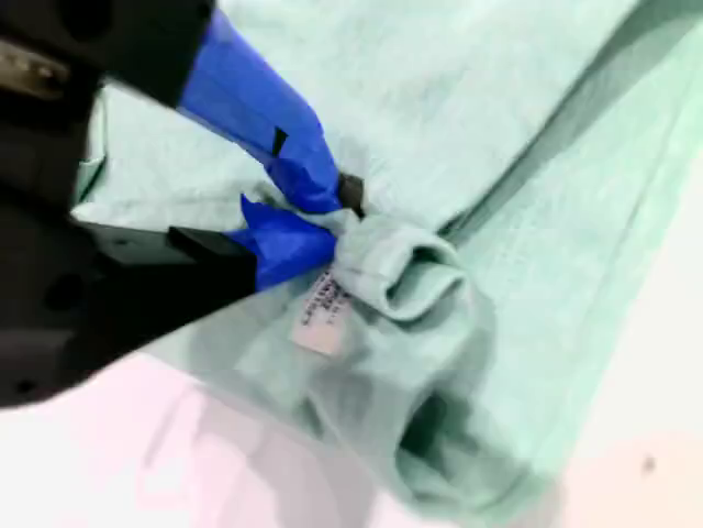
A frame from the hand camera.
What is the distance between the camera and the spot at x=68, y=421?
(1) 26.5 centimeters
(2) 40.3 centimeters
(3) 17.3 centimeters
3
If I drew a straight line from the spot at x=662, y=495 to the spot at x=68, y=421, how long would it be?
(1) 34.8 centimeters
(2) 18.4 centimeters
2
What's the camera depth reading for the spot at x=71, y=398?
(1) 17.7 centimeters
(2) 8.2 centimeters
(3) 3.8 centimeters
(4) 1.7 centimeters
1
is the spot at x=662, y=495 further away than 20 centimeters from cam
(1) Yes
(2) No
2
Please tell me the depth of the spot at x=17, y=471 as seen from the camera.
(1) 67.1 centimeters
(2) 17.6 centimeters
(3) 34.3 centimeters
2
